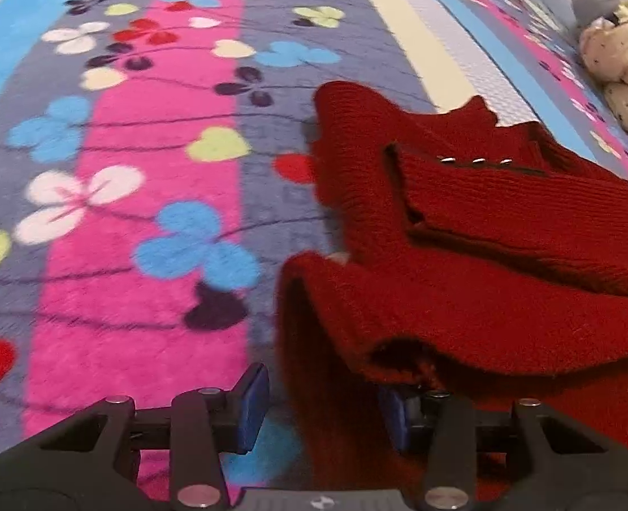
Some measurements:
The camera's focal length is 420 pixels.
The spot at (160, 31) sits 37.1 centimetres from the camera.
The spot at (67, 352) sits 17.8 centimetres from the camera.
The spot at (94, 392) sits 17.2 centimetres from the camera.
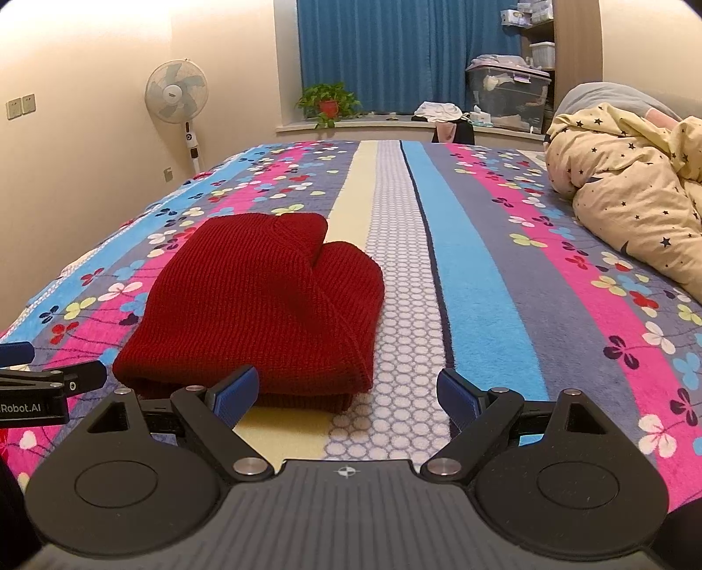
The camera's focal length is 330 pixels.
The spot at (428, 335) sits 36.4 centimetres from the camera.
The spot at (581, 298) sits 41.6 centimetres from the camera.
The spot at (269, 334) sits 28.0 centimetres from the camera.
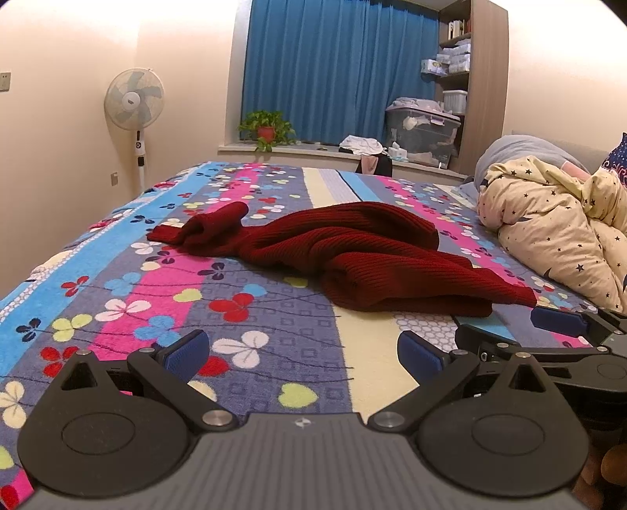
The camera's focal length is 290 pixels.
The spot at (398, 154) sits 212.1 centimetres from the camera.
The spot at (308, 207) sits 91.8 centimetres from the camera.
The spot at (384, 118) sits 245.5 centimetres from the camera.
